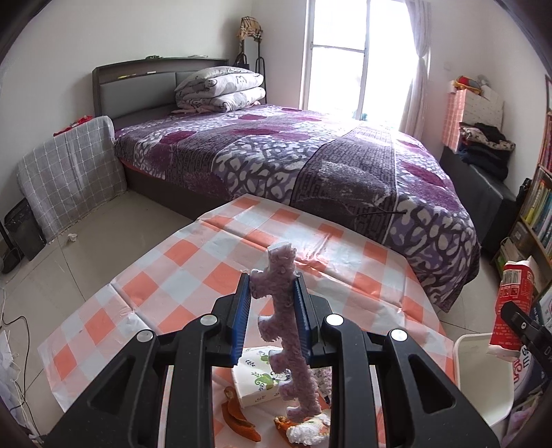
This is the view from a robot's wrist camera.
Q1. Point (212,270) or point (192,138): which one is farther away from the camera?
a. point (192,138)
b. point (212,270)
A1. a

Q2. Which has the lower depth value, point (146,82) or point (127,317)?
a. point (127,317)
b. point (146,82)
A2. a

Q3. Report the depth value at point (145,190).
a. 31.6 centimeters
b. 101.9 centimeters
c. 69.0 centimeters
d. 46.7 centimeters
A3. b

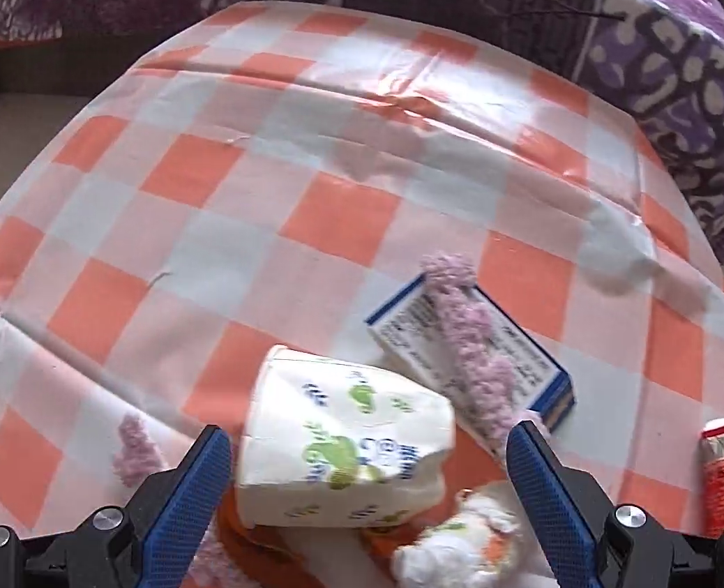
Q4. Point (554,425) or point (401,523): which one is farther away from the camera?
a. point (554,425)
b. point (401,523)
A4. a

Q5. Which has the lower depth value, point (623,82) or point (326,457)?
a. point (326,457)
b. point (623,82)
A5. a

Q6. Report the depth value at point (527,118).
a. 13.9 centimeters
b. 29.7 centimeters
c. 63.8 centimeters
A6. b

